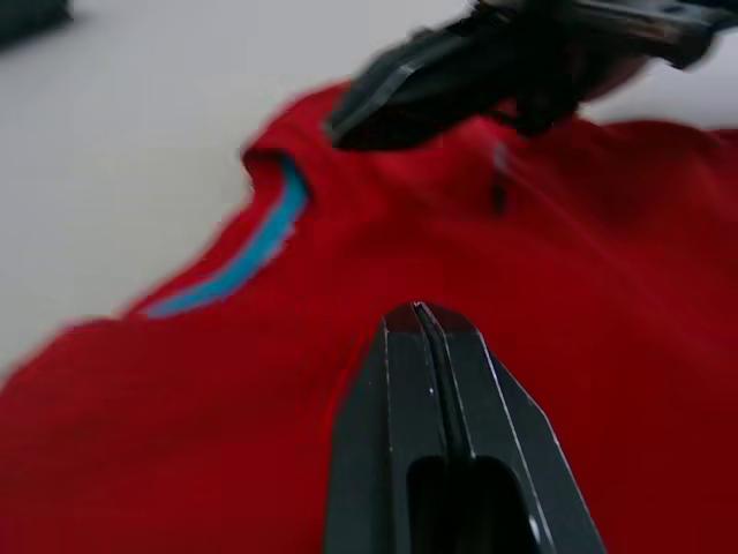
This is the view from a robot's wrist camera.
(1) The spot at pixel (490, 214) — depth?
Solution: 15.9 cm
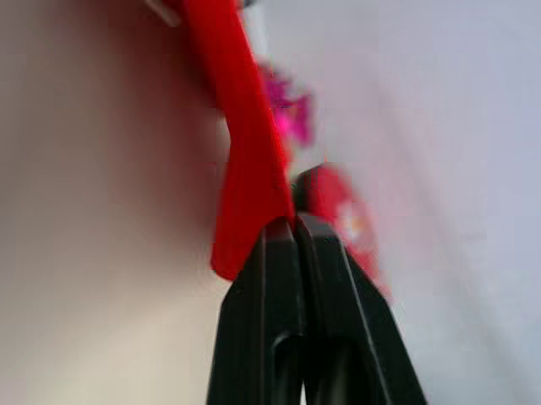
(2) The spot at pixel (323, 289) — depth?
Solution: 6.2 cm
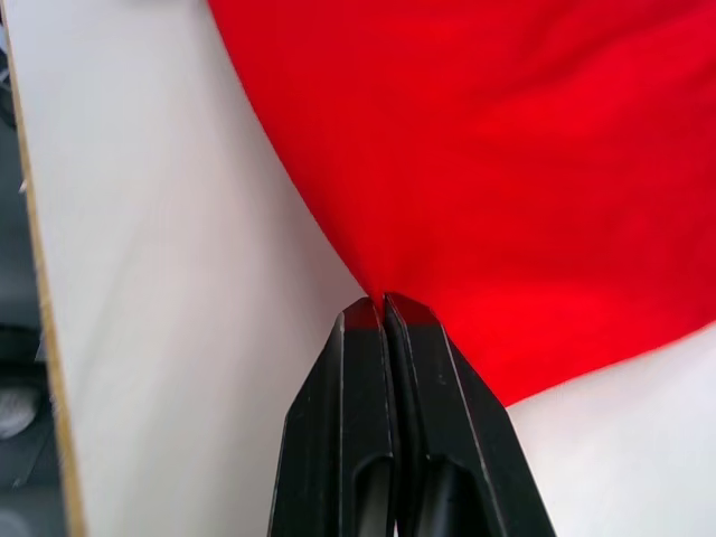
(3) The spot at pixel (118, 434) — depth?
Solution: 15.3 cm
